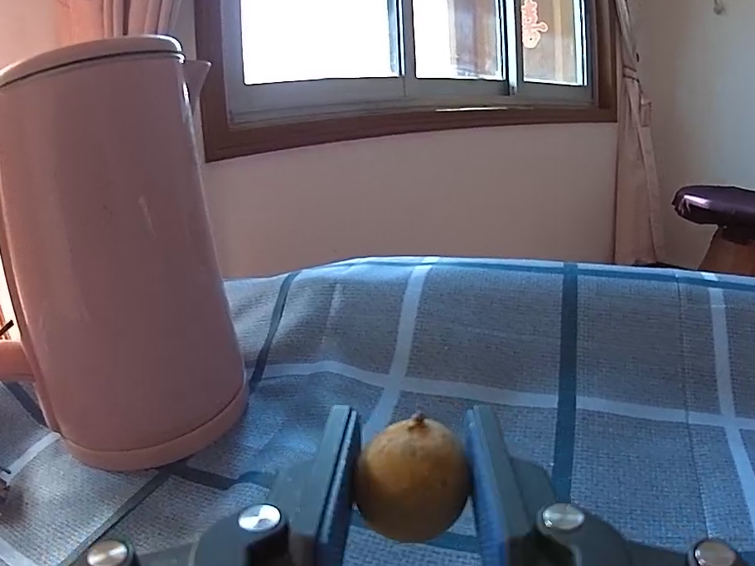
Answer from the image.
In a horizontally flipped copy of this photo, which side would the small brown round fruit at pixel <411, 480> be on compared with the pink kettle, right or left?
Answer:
Left
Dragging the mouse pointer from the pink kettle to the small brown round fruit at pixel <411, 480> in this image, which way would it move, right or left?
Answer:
Right
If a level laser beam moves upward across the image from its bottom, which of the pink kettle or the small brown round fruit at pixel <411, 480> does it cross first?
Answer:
The small brown round fruit
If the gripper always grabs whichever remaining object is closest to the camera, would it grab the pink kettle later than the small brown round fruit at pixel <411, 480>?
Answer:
Yes
